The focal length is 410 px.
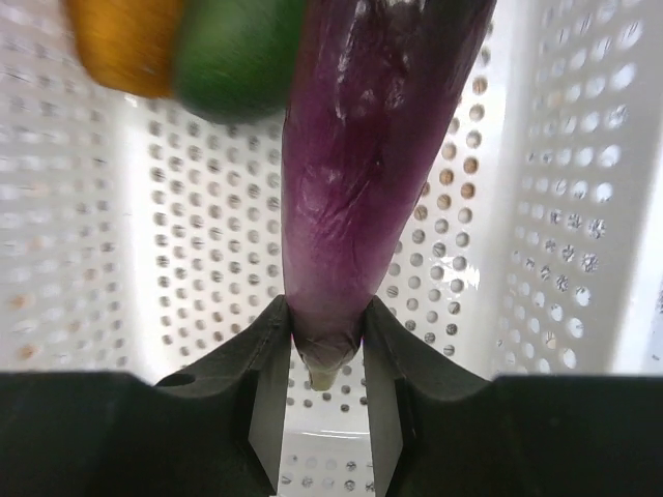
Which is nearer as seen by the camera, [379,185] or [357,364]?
[379,185]

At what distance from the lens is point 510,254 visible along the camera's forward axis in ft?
0.638

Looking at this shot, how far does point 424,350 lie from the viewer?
93 millimetres

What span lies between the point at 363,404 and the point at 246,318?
83 millimetres

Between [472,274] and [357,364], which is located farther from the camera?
[357,364]

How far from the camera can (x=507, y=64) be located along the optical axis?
0.186 m

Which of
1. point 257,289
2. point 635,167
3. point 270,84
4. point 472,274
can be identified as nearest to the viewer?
point 635,167

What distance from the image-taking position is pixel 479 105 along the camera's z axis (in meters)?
0.191

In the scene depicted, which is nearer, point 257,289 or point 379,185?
point 379,185

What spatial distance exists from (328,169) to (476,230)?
0.435ft

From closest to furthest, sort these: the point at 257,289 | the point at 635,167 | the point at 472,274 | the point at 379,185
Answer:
1. the point at 379,185
2. the point at 635,167
3. the point at 472,274
4. the point at 257,289

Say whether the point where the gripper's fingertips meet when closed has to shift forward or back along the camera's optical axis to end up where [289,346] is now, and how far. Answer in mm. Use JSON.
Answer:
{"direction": "back", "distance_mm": 28}

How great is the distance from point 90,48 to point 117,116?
1.71 inches

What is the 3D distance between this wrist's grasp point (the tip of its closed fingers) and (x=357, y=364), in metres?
0.092

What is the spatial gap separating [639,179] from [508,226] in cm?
7.9

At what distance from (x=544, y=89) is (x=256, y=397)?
171 millimetres

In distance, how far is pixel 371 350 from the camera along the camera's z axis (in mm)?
107

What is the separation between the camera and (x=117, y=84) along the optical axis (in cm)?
17.7

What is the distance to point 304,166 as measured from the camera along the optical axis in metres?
0.096

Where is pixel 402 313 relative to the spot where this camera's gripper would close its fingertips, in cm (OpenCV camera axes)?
(3.9, 1.3, 6.9)

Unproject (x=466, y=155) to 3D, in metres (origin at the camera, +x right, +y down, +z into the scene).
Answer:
(0.065, -0.047, 0.197)

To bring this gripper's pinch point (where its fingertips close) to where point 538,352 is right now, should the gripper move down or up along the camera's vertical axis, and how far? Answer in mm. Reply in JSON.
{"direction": "down", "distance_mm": 23}

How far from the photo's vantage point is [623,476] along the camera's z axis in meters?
0.029

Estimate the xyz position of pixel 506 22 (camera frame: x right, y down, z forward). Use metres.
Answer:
(0.079, -0.105, 0.182)

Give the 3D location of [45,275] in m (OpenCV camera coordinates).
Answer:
(-0.130, 0.010, 0.183)

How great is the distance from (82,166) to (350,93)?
168 millimetres

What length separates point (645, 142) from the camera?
4.53 inches
